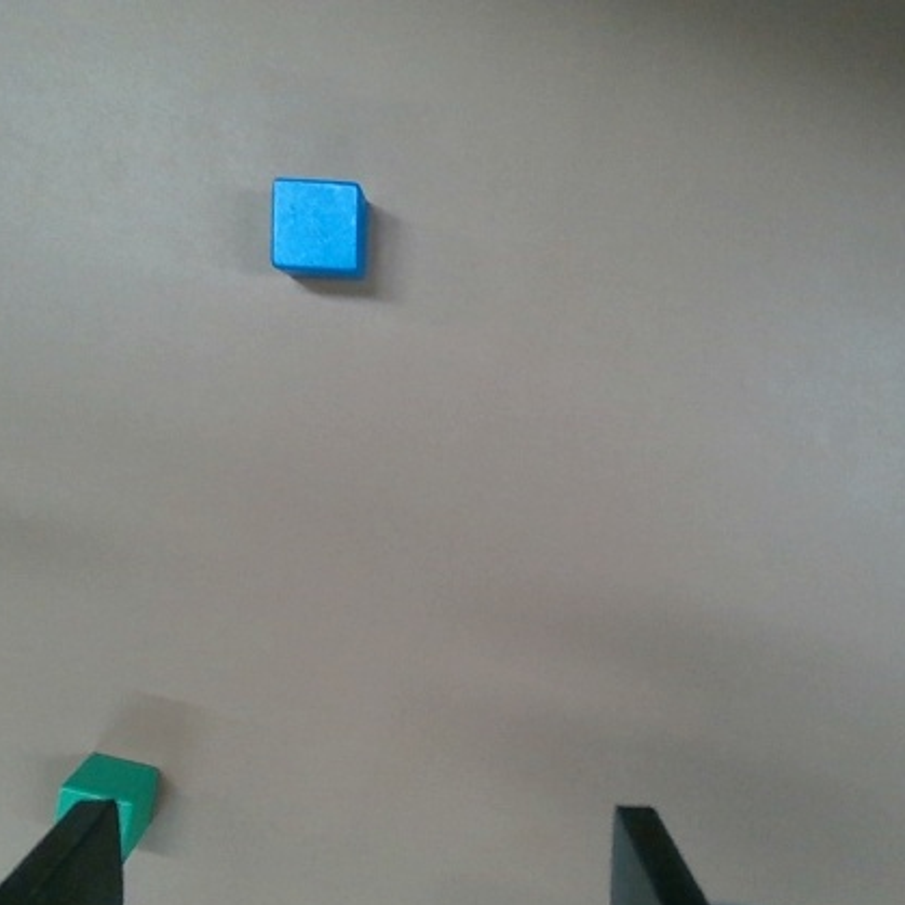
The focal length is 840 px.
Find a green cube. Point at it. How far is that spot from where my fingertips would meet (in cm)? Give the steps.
Where the fingertips would meet: at (375, 826), depth ≈ 16.4 cm
Green cube: at (115, 778), depth ≈ 56.6 cm
Forward = object depth - fingertip depth = 56.6 - 16.4 = 40.2 cm
Right of the fingertips ≈ -20.4 cm
Down from the fingertips ≈ 11.5 cm
Straight-line distance = √(forward² + right² + down²) = √(40.2² + (-20.4)² + 11.5²) = 46.5 cm
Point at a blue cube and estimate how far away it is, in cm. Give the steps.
Location: (318, 214)
Opposite edges: (320, 180), (320, 277)
Apparent size = 277 - 180 = 97 px
Real size ≈ 5.2 cm
Distance from the camera = focal length · real size / apparent size = 840 · 5.2 / 97 = 45.0 cm
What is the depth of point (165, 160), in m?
0.512
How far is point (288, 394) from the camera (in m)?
0.537
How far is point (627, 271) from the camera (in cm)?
51.7
